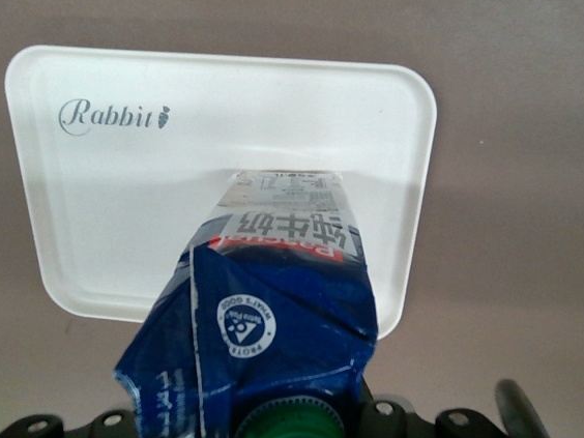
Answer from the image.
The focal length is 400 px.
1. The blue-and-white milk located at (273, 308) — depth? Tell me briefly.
Somewhere near 11.1 centimeters.
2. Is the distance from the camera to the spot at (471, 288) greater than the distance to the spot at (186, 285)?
Yes.
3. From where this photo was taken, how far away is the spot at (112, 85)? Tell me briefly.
Depth: 28.9 centimeters.
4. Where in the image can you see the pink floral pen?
I can't tell, because I don't see any pink floral pen.
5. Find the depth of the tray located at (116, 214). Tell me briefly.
Roughly 32.4 centimeters from the viewpoint.
